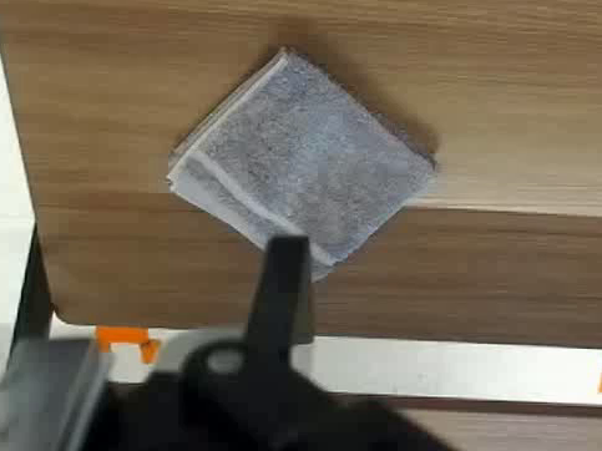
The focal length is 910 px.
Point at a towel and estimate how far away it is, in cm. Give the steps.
Pixel: (314, 151)
Endpoints: (217, 105), (381, 226)
Apparent span = √((381 − 217)² + (226 − 105)²) = 204 px
Actual span ≈ 16.6 cm
Distance = focal length × actual span / apparent span = 910 × 16.6 / 204 = 74.0 cm
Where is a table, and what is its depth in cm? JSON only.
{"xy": [546, 25], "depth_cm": 69.3}
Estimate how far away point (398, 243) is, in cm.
81.3
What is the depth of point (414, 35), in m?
0.702
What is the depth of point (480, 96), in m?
0.729
